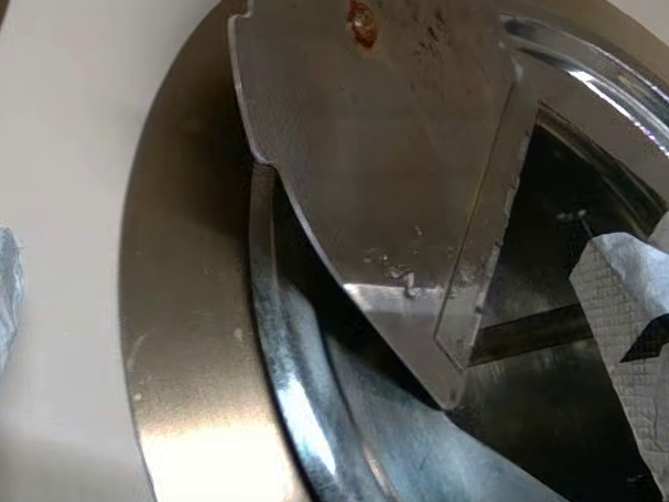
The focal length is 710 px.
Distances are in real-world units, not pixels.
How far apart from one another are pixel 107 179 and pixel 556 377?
0.137 metres

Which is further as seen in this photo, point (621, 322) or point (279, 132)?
point (279, 132)

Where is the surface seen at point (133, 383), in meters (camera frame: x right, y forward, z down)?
(-0.044, 0.152, 0.029)

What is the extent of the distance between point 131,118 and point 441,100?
0.089 metres

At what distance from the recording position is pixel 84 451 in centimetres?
14.1

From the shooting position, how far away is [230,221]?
17.9 centimetres

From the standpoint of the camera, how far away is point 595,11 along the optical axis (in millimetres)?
295

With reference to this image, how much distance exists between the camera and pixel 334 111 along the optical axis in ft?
0.567

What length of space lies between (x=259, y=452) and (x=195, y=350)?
0.027 metres

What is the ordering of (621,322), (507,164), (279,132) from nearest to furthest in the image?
(621,322) < (279,132) < (507,164)

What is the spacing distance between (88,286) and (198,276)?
0.088 ft

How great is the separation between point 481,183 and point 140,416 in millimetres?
124

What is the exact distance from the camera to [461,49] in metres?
0.225

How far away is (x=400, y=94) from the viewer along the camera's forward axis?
0.644ft

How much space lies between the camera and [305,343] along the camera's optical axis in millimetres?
172

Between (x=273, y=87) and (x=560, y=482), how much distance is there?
0.129 m

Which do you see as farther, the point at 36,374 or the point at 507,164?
the point at 507,164

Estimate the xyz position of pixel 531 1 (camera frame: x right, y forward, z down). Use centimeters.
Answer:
(7.1, 27.3, -9.1)

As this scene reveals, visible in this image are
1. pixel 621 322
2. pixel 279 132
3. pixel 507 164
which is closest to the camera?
pixel 621 322

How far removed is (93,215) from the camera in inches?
6.37

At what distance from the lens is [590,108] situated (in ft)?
0.907

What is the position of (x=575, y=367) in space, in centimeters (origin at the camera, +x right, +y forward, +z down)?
(7.0, 21.7, 3.4)

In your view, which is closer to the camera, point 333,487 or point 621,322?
point 621,322
